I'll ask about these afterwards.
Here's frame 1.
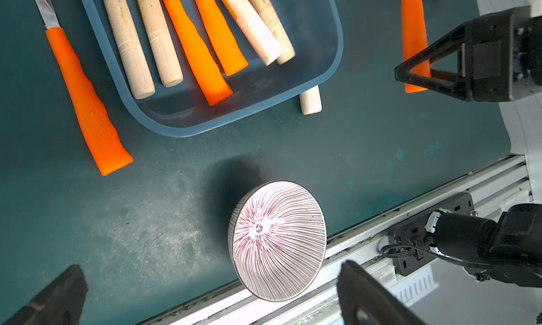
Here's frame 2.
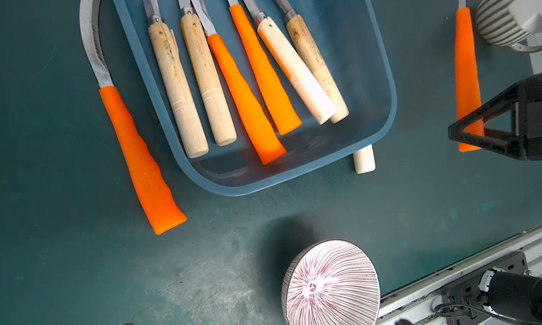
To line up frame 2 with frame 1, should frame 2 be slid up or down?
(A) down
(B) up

(B)

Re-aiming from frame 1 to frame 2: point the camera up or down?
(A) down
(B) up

(B)

